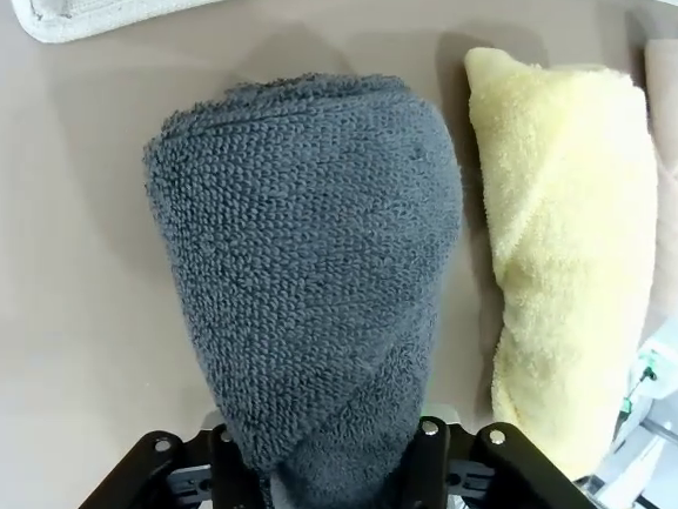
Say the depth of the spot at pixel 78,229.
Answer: 12.8 cm
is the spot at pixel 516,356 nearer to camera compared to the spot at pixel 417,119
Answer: no
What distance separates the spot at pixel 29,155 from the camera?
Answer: 11.5 cm
